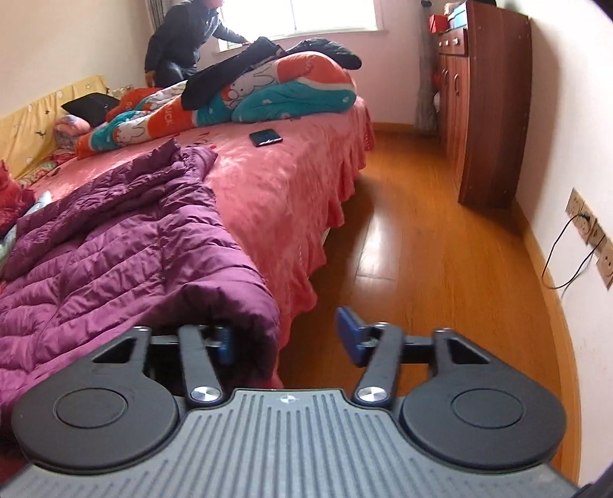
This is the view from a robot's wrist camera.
> Please report the distance between the lens and the surface at (363, 19). Answer in metres.
1.549 m.
> Please report the distance between the lens and the surface at (363, 12). Answer in metres.
1.512 m.
> Please report the distance between the lens and the surface at (190, 137). Answer in metres.
0.855 m.
